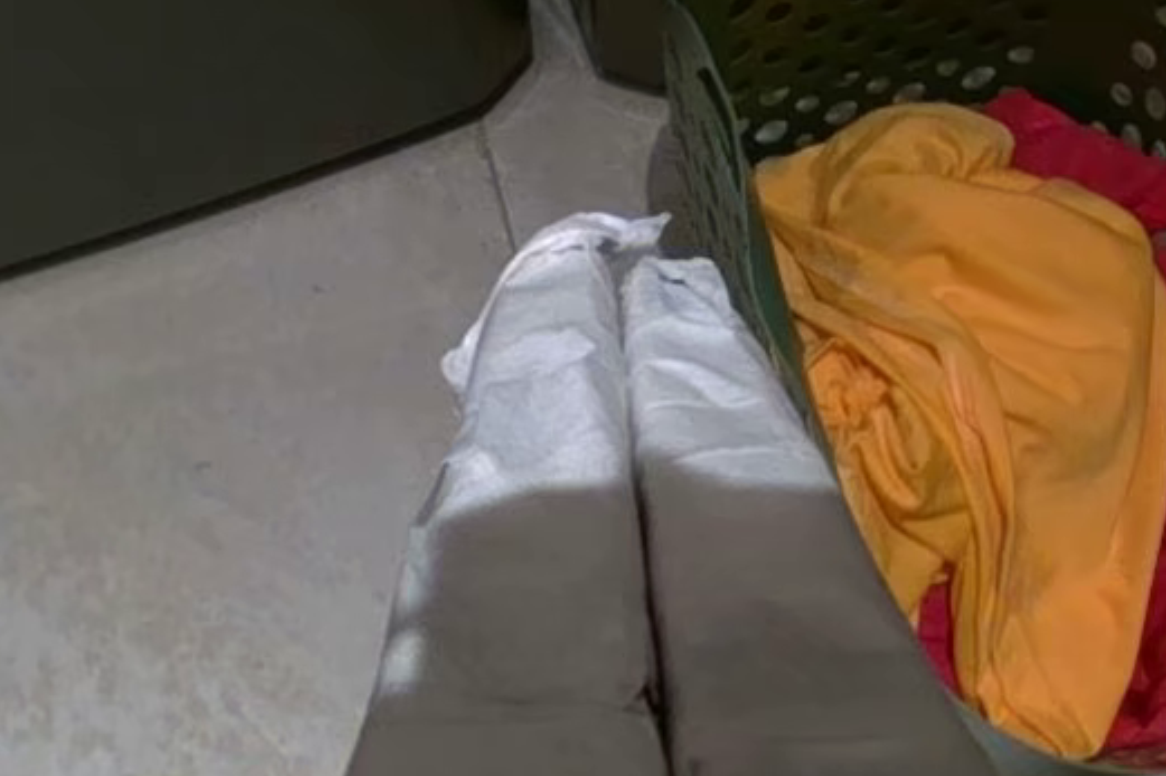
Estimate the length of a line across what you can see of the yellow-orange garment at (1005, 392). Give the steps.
Real span ≈ 27.5 cm
Edges: (913, 107), (1111, 718)
Span in pixels = √((1111 - 913)² + (718 - 107)²) = 642 px
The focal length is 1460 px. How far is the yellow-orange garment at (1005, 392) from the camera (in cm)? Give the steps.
Depth = focal length · real span / span in pixels = 1460 · 27.5 / 642 = 62.5 cm
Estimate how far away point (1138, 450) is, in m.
0.603
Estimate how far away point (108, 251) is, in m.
0.854
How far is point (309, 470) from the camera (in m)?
0.787
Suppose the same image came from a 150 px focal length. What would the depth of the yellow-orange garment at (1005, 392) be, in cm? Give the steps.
Depth = focal length · real span / span in pixels = 150 · 27.5 / 642 = 6.4 cm
